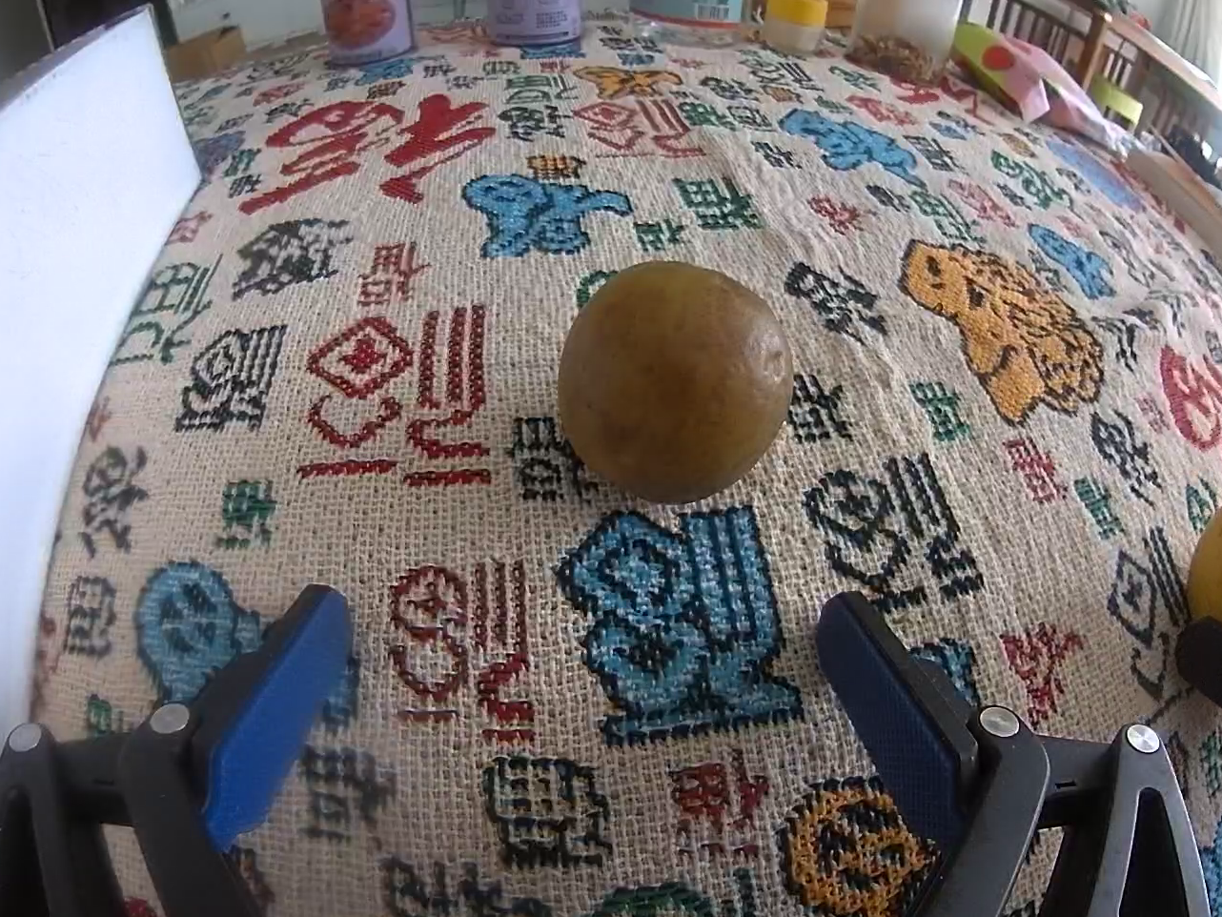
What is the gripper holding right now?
Nothing; its jaws are empty.
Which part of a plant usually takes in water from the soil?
The roots usually take in water from the soil.
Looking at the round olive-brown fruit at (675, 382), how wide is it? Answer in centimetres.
Around 4.6cm.
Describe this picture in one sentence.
An open gripper faces a round brownish fruit on a beige cloth covered in colourful woven characters and animal shapes, with containers in the background.
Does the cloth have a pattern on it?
Yes, it does.
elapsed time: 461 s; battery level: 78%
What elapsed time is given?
The elapsed time is 461 seconds.
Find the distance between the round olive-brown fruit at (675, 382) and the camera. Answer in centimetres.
Around 10.2cm.
